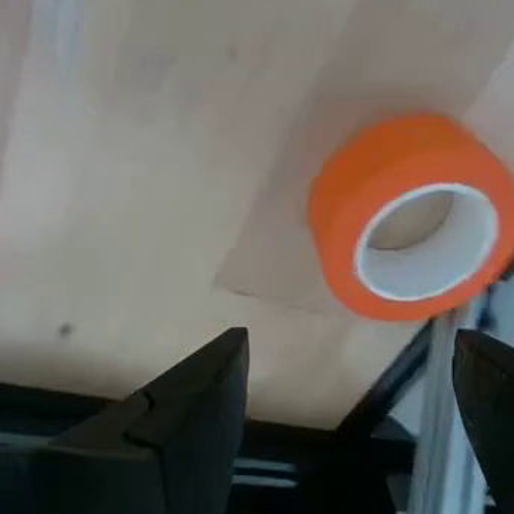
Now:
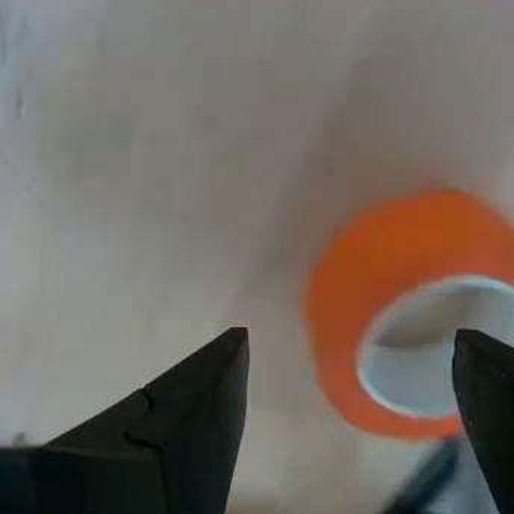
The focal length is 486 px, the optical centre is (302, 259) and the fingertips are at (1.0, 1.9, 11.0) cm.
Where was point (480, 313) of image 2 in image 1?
[452, 214]
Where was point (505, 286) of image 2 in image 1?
[473, 192]
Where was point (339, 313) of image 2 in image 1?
[337, 218]
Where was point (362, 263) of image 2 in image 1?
[355, 179]
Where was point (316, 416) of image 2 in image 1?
[311, 310]
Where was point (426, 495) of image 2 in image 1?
[401, 383]
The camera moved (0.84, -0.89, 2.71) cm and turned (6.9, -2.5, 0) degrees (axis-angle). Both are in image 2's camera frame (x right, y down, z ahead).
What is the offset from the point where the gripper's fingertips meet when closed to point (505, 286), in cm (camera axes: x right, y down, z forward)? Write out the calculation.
Same point in image 1: (473, 192)
Lens distortion: small
With the camera's turn undone = (473, 192) rotated by (-6.9, 2.5, 0) degrees = (496, 250)
Shift in y = 250 - 286 = -36 px
Pixels from centre = 250 - 259 = -9 px
Depth = (focal length * move down - pixels from centre * move ahead) / shift = (486 * (-0.89) - (-9) * 2.71) / (-36) = (-432.54 - (-24.39)) / (-36) = -408.15 / (-36) = 11.3 cm
Right of the camera = (x - centre x) * depth / focal length = (505 - 302) * 11.3 / 486 = 4.7 cm
Down from the camera = (y - centre y) * depth / focal length = (286 - 259) * 11.3 / 486 = 0.6 cm
Offset = (right, down, depth) - fingertips = (4.7, 0.6, 11.3) - (1.0, 1.9, 11.0) = (3.7, -1.3, 0.3) cm
Between the fingers? maybe
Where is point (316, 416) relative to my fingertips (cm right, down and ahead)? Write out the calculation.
Same point in image 1: (311, 310)
Lens distortion: small
With the camera's turn undone = (311, 310) rotated by (-6.9, 2.5, 0) degrees = (333, 370)
Shift in y = 370 - 416 = -46 px
Pixels from centre = 370 - 259 = 111 px
Depth = (focal length * move down - pixels from centre * move ahead) / shift = (486 * (-0.89) - 111 * 2.71) / (-46) = (-432.54 - 300.81) / (-46) = -733.35 / (-46) = 15.9 cm
Right of the camera = (x - centre x) * depth / focal length = (316 - 302) * 15.9 / 486 = 0.5 cm
Down from the camera = (y - centre y) * depth / focal length = (416 - 259) * 15.9 / 486 = 5.1 cm
Offset = (right, down, depth) - fingertips = (0.5, 5.1, 15.9) - (1.0, 1.9, 11.0) = (-0.5, 3.2, 4.9) cm
Between the fingers? no
